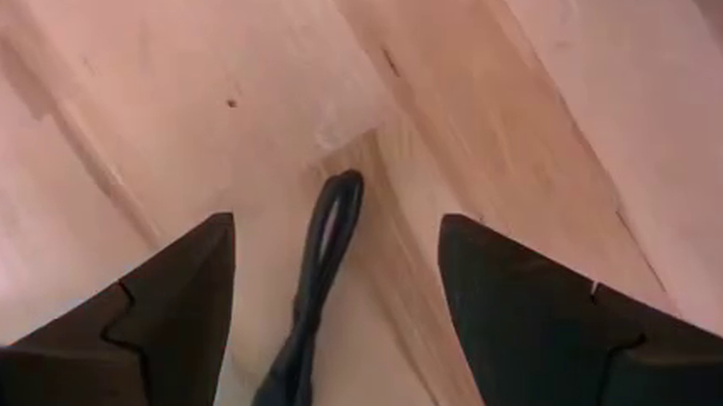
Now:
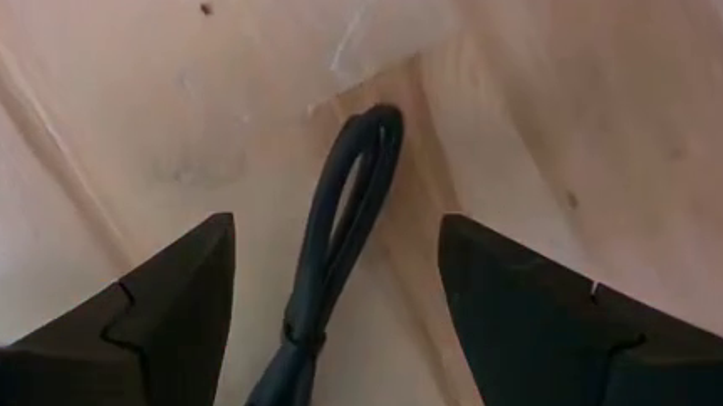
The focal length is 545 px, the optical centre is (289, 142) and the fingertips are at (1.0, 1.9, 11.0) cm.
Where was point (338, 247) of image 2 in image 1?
[325, 262]
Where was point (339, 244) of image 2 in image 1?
[326, 260]
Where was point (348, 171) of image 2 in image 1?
[330, 211]
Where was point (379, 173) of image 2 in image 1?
[350, 213]
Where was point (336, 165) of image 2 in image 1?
[323, 205]
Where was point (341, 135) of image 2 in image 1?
[325, 185]
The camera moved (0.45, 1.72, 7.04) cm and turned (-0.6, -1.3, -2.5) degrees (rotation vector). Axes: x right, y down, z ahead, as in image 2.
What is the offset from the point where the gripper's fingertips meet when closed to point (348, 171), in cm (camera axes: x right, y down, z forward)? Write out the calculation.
Match in image 1: (330, 211)
Lens distortion: small
Corrected for the turn = (330, 211) rotated by (0.6, 1.3, 2.5) degrees = (339, 207)
Disparity in y = 207 − 171 = 36 px
Pixels from centre = 207 − 142 = 65 px
Depth = (focal length × move down − pixels from centre × move ahead) / disparity = (545 × 1.72 − 65 × 7.04) / 36 = (937.4 − 457.6) / 36 = 479.8 / 36 = 13.3 cm
Right of the camera = (x − centre x) × depth / focal length = (348 − 289) × 13.3 / 545 = 1.4 cm
Down from the camera = (y − centre y) × depth / focal length = (171 − 142) × 13.3 / 545 = 0.7 cm
From the fingertips = (right, down, depth) − fingertips = (1.4, 0.7, 13.3) − (1.0, 1.9, 11.0) = (0.4, -1.2, 2.3) cm
Between the fingers? no
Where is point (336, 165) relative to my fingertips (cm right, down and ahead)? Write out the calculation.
Match in image 1: (323, 205)
Lens distortion: small
Corrected for the turn = (323, 205) rotated by (0.6, 1.3, 2.5) degrees = (333, 201)
Disparity in y = 201 − 165 = 36 px
Pixels from centre = 201 − 142 = 59 px
Depth = (focal length × move down − pixels from centre × move ahead) / disparity = (545 × 1.72 − 59 × 7.04) / 36 = (937.4 − 415.36) / 36 = 522.04 / 36 = 14.5 cm
Right of the camera = (x − centre x) × depth / focal length = (336 − 289) × 14.5 / 545 = 1.3 cm
Down from the camera = (y − centre y) × depth / focal length = (165 − 142) × 14.5 / 545 = 0.6 cm
From the fingertips = (right, down, depth) − fingertips = (1.3, 0.6, 14.5) − (1.0, 1.9, 11.0) = (0.3, -1.3, 3.5) cm
Between the fingers? no
